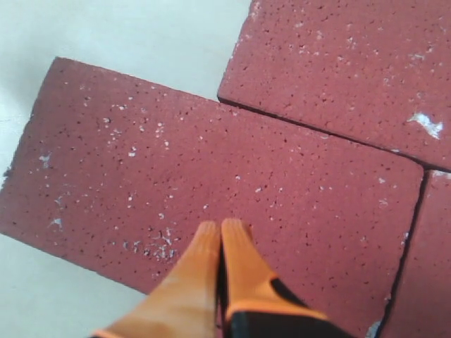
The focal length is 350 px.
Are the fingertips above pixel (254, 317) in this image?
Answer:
yes
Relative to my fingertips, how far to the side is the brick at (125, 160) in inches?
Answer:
2.3 left
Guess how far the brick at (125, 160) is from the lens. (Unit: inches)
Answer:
8.3
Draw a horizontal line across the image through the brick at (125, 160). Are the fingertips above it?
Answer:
no
